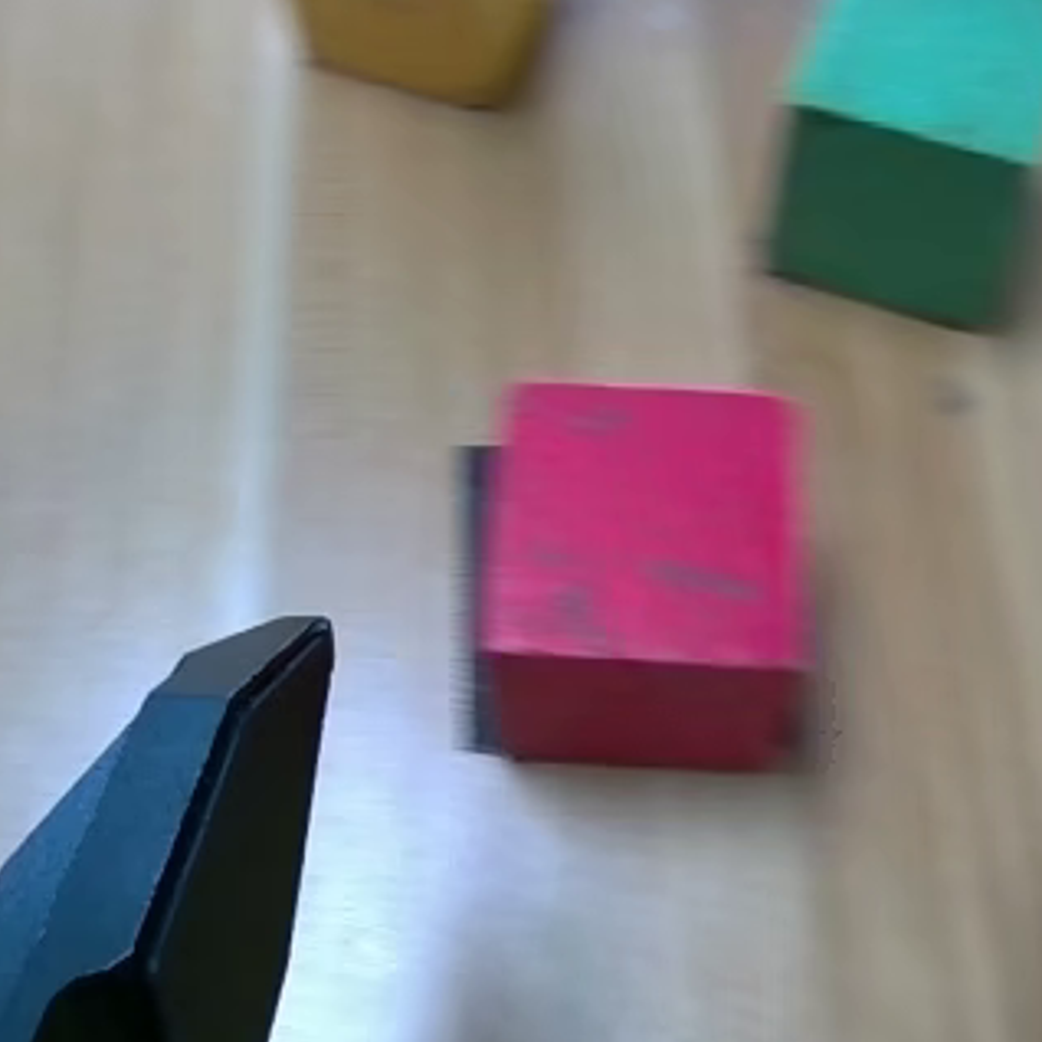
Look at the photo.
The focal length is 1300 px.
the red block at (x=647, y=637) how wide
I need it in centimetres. Best guess: 3.8 cm.
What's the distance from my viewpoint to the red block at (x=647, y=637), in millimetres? Close to 155 mm.
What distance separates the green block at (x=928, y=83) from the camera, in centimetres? Close to 19.3 cm.
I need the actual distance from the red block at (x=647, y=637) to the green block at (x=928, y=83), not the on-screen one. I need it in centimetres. My estimate is 10.1 cm.
